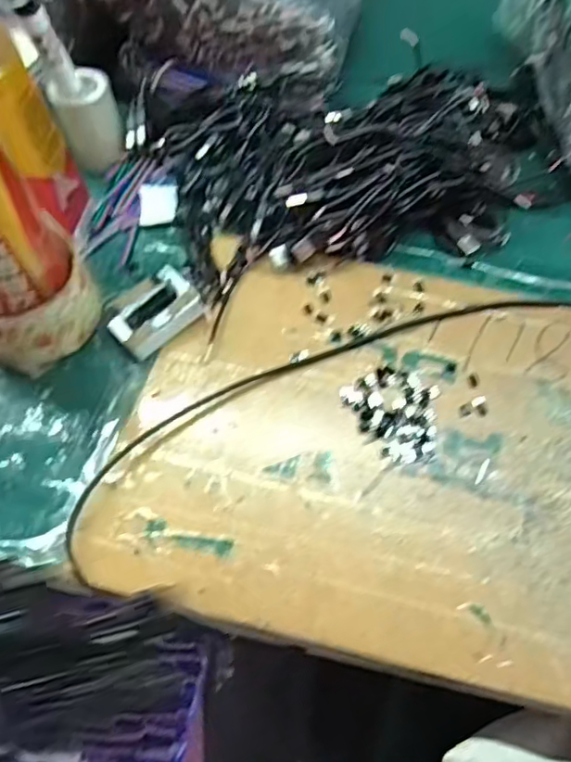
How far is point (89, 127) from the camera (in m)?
0.440
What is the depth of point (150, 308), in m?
0.395
